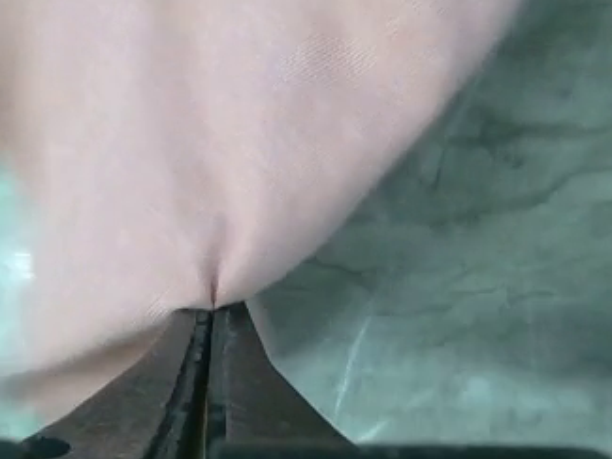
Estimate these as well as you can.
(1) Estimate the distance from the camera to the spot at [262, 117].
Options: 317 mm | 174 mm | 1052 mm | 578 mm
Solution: 174 mm
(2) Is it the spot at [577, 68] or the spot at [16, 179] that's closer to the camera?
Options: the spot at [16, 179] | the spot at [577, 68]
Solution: the spot at [577, 68]
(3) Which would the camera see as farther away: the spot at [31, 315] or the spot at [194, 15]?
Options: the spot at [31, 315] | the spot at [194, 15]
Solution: the spot at [31, 315]
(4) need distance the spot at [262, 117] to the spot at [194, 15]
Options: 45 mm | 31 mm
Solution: 31 mm
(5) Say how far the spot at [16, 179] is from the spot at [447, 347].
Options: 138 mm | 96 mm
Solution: 138 mm
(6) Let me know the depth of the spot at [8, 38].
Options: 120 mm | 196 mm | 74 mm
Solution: 196 mm
